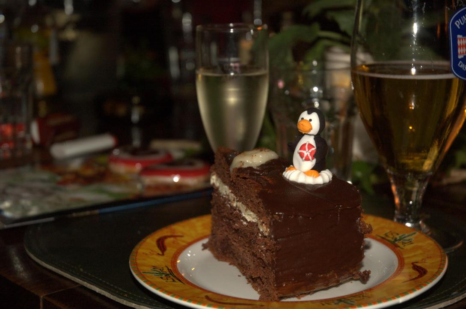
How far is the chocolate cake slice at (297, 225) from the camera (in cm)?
62.1
